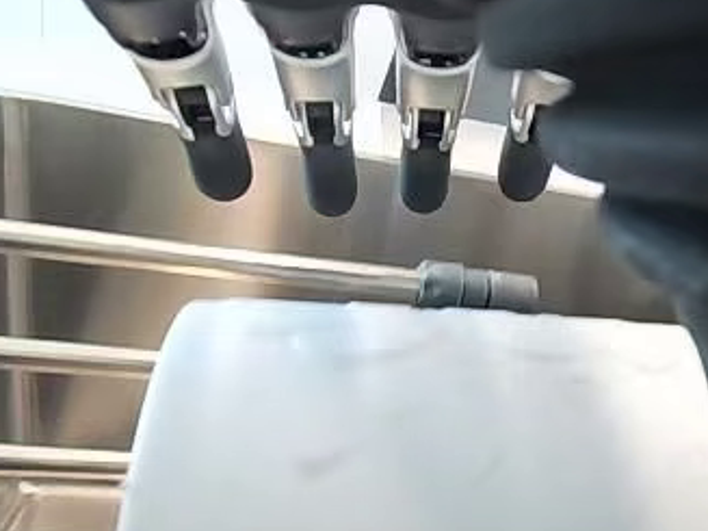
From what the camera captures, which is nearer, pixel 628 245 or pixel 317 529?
pixel 628 245

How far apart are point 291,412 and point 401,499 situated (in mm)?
20

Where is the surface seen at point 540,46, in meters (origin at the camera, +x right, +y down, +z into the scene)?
(0.017, -0.020, 0.057)

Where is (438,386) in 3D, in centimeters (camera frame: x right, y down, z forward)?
(1.3, 1.9, 10.3)

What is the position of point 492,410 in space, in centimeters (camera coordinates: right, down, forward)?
(2.1, 2.2, 9.9)

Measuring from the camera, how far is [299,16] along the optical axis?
0.121 meters

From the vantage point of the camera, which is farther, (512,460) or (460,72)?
(460,72)

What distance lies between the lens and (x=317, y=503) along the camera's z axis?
0.089 metres

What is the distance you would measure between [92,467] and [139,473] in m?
0.104

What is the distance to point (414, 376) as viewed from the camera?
10.5cm

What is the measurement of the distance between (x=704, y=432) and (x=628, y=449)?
1.7cm

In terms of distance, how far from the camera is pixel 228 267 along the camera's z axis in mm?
187

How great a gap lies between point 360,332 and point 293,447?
0.026 metres

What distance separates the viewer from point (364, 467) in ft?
0.298

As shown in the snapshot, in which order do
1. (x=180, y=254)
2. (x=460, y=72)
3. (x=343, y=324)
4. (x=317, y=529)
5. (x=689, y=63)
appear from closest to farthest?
1. (x=689, y=63)
2. (x=317, y=529)
3. (x=343, y=324)
4. (x=460, y=72)
5. (x=180, y=254)

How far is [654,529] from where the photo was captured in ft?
0.285

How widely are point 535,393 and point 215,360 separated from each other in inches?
1.96

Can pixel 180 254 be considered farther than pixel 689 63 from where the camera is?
Yes

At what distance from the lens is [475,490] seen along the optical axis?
9.0cm

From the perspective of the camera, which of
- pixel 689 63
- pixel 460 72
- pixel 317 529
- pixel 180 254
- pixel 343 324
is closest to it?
pixel 689 63

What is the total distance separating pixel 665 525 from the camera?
3.43 inches

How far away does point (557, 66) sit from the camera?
59mm
